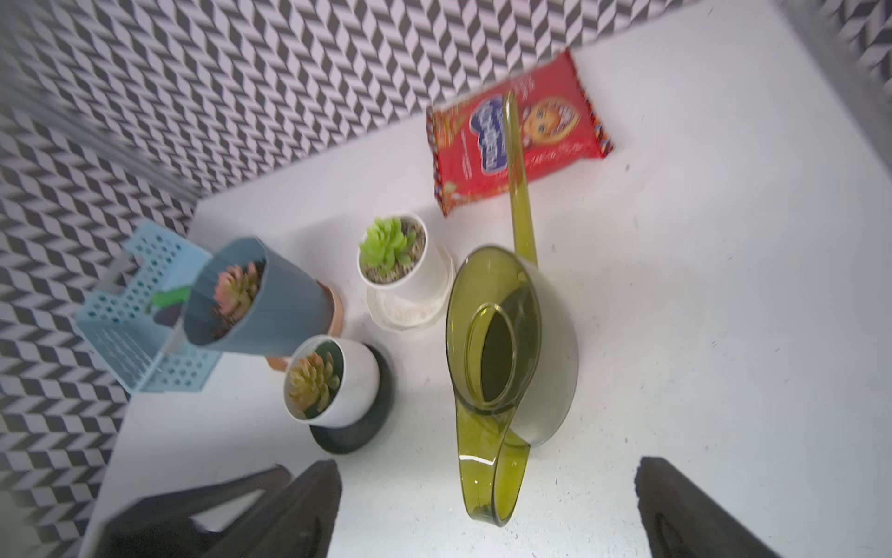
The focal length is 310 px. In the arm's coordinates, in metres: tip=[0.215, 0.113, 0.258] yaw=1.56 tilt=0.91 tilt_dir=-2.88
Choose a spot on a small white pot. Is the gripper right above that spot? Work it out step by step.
Small white pot: at (354, 396)
Going straight down, the gripper lands at: (544, 444)
Gap right in the picture ≈ -0.205 m
Gap up in the picture ≈ 0.042 m
Picture right, in the arm's axes = (cos(yaw), sin(yaw)) = (cos(1.56), sin(1.56)) = (0.011, 1.000)
Picture up, in the arm's axes = (-sin(yaw), cos(yaw)) = (-1.000, 0.011)
Move = gap right × picture right + gap up × picture up = -0.205 × (0.011, 1.000) + 0.042 × (-1.000, 0.011) = (-0.044, -0.205) m
Target = tip + move = (0.215, 0.113) + (-0.044, -0.205) = (0.171, -0.092) m
Distance to move = √((-0.044)² + (-0.205)²) = 0.210 m
Lined up (within 0.02 m)? 0.210 ≥ 0.02, so no
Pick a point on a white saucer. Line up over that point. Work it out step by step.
White saucer: at (388, 308)
Going straight down, the gripper lands at: (544, 444)
Gap right in the picture ≈ -0.186 m
Gap up in the picture ≈ 0.146 m
Picture right, in the arm's axes = (cos(yaw), sin(yaw)) = (cos(1.56), sin(1.56)) = (0.011, 1.000)
Picture up, in the arm's axes = (-sin(yaw), cos(yaw)) = (-1.000, 0.011)
Move = gap right × picture right + gap up × picture up = -0.186 × (0.011, 1.000) + 0.146 × (-1.000, 0.011) = (-0.148, -0.184) m
Target = tip + move = (0.215, 0.113) + (-0.148, -0.184) = (0.067, -0.071) m
Distance to move = √((-0.148)² + (-0.184)²) = 0.236 m
Lined up to begin with (within 0.02 m)? 0.236 ≥ 0.02, so no
